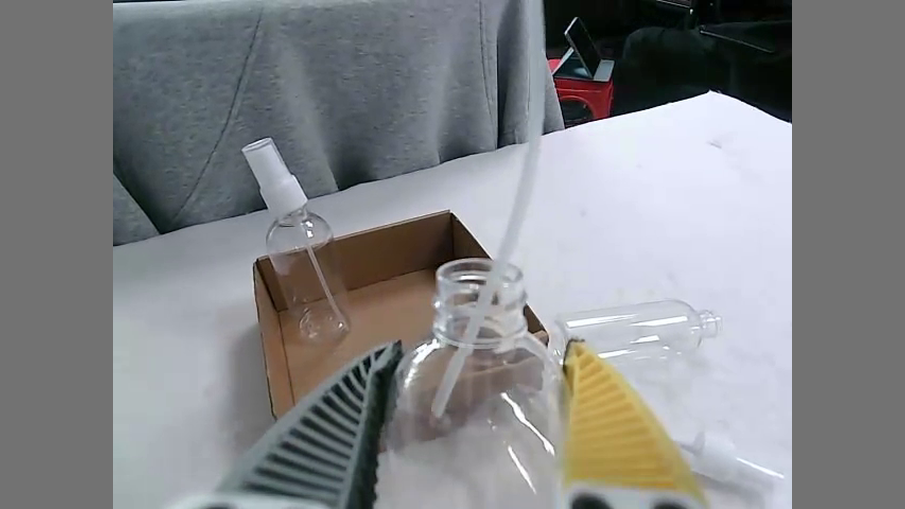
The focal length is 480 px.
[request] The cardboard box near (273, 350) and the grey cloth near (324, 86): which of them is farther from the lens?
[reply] grey cloth
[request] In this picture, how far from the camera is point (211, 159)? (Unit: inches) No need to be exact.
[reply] 20
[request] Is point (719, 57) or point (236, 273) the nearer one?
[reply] point (236, 273)
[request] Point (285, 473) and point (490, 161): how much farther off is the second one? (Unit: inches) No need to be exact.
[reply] 21
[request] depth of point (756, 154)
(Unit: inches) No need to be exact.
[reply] 23
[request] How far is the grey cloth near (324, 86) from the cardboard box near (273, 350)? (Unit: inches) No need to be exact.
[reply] 12
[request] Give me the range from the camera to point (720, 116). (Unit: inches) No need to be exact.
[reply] 26
